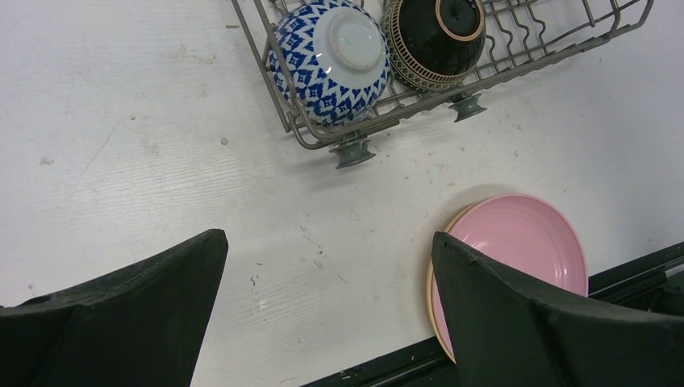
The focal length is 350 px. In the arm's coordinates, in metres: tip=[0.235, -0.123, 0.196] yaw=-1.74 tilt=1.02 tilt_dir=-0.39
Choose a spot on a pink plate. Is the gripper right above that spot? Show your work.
Pink plate: pixel (514, 226)
Spot straight below the gripper: (269, 233)
Gap right in the image ≈ 0.274 m
Gap up in the image ≈ 0.009 m
Image right, in the arm's axes = (cos(yaw), sin(yaw)) = (cos(-1.74), sin(-1.74)) = (-0.168, -0.986)
Image up, in the arm's axes = (-sin(yaw), cos(yaw)) = (0.986, -0.168)
Move = gap right × image right + gap up × image up = 0.274 × (-0.168, -0.986) + 0.009 × (0.986, -0.168) = (-0.037, -0.272) m
New position = tip + move = (0.235, -0.123) + (-0.037, -0.272) = (0.198, -0.395) m
Distance to move = √((-0.037)² + (-0.272)²) = 0.275 m
Lined up (within 0.02 m)? 0.275 ≥ 0.02, so no
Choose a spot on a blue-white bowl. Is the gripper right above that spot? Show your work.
Blue-white bowl: pixel (331, 38)
Spot straight below the gripper: (269, 233)
Gap right in the image ≈ 0.034 m
Gap up in the image ≈ 0.155 m
Image right, in the arm's axes = (cos(yaw), sin(yaw)) = (cos(-1.74), sin(-1.74)) = (-0.168, -0.986)
Image up, in the arm's axes = (-sin(yaw), cos(yaw)) = (0.986, -0.168)
Move = gap right × image right + gap up × image up = 0.034 × (-0.168, -0.986) + 0.155 × (0.986, -0.168) = (0.147, -0.060) m
New position = tip + move = (0.235, -0.123) + (0.147, -0.060) = (0.382, -0.183) m
Distance to move = √(0.147² + (-0.060)²) = 0.159 m
Lined up (within 0.02 m)? 0.159 ≥ 0.02, so no
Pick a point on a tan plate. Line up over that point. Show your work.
Tan plate: pixel (469, 207)
Spot straight below the gripper: (269, 233)
Gap right in the image ≈ 0.202 m
Gap up in the image ≈ 0.027 m
Image right, in the arm's axes = (cos(yaw), sin(yaw)) = (cos(-1.74), sin(-1.74)) = (-0.168, -0.986)
Image up, in the arm's axes = (-sin(yaw), cos(yaw)) = (0.986, -0.168)
Move = gap right × image right + gap up × image up = 0.202 × (-0.168, -0.986) + 0.027 × (0.986, -0.168) = (-0.007, -0.204) m
New position = tip + move = (0.235, -0.123) + (-0.007, -0.204) = (0.228, -0.327) m
Distance to move = √((-0.007)² + (-0.204)²) = 0.204 m
Lined up to begin with (within 0.02 m)? 0.204 ≥ 0.02, so no
